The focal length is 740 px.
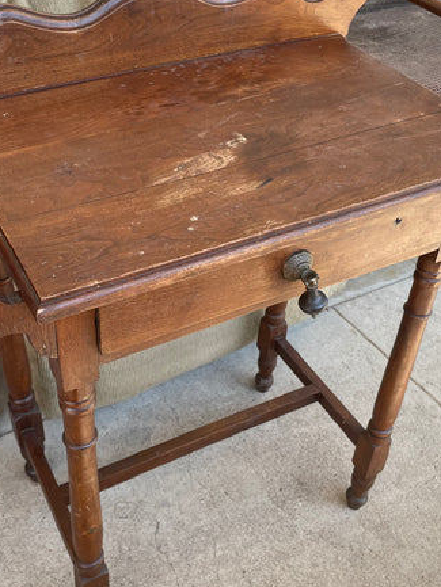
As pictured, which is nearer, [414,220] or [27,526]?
[414,220]

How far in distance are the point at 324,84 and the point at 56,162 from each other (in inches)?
17.9

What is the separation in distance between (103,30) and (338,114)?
0.38 m

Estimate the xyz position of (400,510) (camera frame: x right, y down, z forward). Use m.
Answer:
(0.37, 0.44, 1.52)

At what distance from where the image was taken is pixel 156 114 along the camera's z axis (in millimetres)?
1055

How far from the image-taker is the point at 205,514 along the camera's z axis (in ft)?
4.85

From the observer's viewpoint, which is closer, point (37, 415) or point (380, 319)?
point (37, 415)

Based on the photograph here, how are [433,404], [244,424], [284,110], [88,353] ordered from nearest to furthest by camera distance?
1. [88,353]
2. [284,110]
3. [244,424]
4. [433,404]

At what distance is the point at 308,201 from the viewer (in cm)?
90

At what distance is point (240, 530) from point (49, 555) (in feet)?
1.21

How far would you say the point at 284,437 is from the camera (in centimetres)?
164

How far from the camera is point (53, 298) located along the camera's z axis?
0.75 meters

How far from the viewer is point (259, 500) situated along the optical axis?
1.51 metres

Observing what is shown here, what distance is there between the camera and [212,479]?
5.06ft

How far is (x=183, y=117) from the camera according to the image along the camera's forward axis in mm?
1050

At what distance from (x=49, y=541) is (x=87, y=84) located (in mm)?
852

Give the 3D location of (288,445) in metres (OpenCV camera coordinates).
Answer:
(0.15, 0.33, 1.63)

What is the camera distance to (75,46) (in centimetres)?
110

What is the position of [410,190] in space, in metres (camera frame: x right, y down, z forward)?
(0.24, -0.13, 0.94)

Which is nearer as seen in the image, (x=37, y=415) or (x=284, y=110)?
(x=284, y=110)

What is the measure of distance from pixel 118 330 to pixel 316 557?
0.79m

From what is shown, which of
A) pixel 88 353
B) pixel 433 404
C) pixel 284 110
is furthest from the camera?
pixel 433 404

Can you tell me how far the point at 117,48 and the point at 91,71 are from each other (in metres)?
0.05
